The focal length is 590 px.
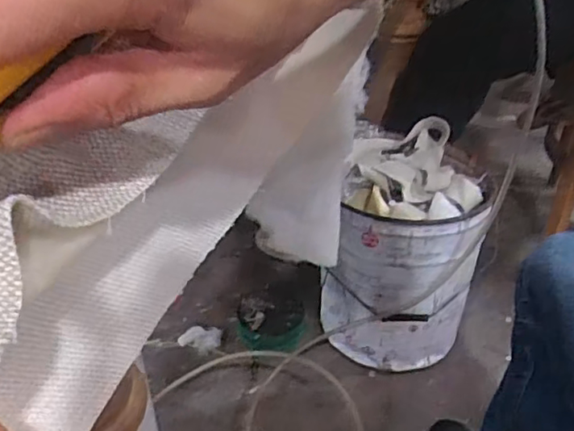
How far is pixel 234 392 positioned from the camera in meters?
1.054

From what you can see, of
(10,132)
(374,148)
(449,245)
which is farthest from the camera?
(374,148)

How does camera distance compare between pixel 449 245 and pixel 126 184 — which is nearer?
pixel 126 184

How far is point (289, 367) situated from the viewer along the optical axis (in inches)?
42.52

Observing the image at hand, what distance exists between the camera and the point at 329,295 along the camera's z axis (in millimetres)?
1125

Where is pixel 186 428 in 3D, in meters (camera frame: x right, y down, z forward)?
(-0.167, 0.355, 0.983)

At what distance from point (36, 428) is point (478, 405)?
95.8 centimetres

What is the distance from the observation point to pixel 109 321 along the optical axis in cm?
23.6

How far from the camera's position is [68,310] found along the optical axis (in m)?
0.221

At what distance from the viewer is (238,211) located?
0.313 meters

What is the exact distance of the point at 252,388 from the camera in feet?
3.481

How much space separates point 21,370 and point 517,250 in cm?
122.3

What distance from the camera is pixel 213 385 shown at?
3.488ft

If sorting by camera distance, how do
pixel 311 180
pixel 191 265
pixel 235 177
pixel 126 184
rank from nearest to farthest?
1. pixel 126 184
2. pixel 191 265
3. pixel 235 177
4. pixel 311 180

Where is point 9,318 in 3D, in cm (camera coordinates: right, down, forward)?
(-7.2, 2.7, 15.3)

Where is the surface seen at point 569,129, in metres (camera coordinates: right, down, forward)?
(0.648, -0.197, 1.356)

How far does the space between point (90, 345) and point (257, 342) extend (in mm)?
919

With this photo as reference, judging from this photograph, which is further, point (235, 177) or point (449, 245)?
point (449, 245)

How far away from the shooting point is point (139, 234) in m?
0.254

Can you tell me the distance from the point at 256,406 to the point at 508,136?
1127 millimetres

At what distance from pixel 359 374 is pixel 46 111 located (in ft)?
3.276

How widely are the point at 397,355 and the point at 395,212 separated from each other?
0.303 meters

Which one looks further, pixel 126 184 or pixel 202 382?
pixel 202 382
